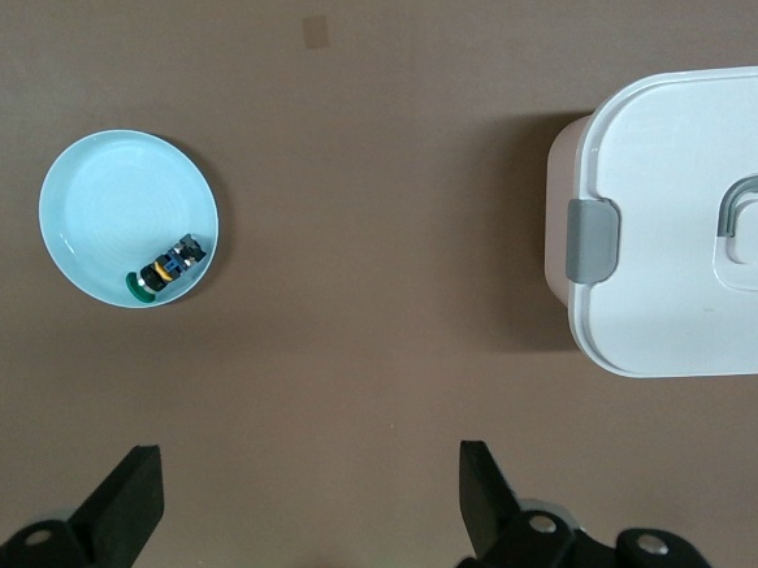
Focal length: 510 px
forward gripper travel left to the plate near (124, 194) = 0.371m
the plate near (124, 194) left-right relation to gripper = left
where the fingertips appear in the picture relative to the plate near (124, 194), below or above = below
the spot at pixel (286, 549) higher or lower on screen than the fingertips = lower
